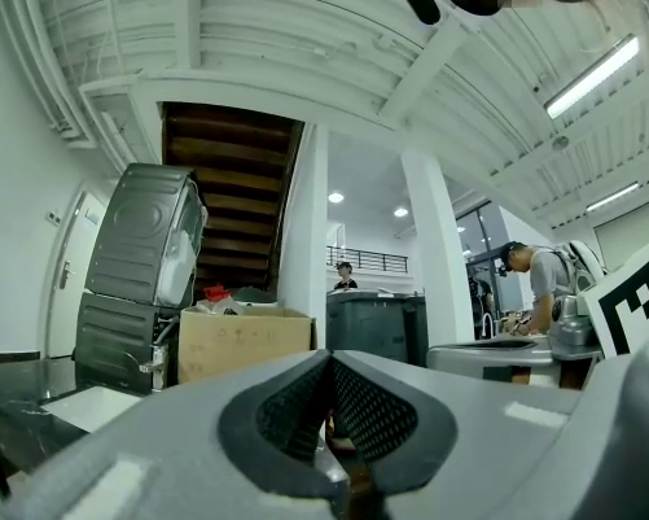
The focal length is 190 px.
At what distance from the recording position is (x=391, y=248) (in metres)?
7.20

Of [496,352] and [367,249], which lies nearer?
[496,352]

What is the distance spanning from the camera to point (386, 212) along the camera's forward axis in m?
6.40

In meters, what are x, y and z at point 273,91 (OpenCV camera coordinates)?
(-0.366, -1.205, 1.113)

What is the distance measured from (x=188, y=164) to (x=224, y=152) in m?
0.44

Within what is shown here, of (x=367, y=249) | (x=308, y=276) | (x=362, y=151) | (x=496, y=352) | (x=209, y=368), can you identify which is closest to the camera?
(x=496, y=352)

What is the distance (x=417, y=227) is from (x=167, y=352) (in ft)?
5.44

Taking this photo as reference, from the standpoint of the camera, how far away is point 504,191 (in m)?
2.10

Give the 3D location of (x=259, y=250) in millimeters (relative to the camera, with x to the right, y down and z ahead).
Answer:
(-797, -111, 2332)

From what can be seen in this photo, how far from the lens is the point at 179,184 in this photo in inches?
37.79

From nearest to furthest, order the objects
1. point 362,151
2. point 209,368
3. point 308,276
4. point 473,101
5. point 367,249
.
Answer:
point 209,368, point 308,276, point 473,101, point 362,151, point 367,249

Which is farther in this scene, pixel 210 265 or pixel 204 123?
pixel 210 265

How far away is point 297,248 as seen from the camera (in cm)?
150.6

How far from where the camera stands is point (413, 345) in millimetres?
1458

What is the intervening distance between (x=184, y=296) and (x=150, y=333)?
36.3 cm

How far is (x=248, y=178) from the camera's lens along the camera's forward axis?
1792 mm

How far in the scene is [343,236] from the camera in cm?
699.9

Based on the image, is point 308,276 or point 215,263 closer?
point 308,276

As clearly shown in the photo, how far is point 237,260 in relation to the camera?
2.41 metres

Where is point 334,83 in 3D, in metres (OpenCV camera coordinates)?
(0.078, -1.414, 1.242)

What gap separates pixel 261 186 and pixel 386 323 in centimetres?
166.7

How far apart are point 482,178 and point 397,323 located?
2128mm

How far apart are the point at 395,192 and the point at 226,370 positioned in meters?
5.87
